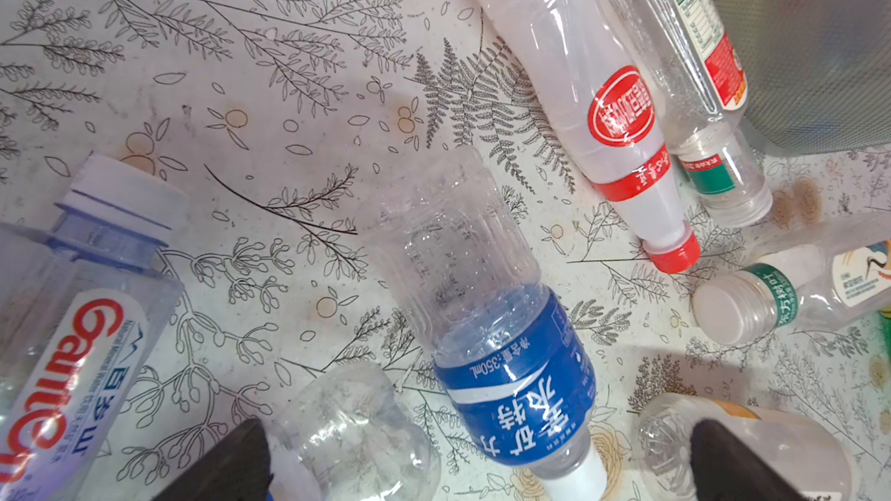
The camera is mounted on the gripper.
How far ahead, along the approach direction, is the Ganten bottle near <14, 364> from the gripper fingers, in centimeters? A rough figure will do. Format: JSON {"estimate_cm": 3}
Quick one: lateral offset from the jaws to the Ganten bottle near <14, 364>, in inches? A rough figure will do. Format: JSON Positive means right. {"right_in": -5}
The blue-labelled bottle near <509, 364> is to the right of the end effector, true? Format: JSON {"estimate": true}
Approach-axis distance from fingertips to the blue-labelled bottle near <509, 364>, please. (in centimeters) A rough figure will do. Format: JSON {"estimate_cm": 6}
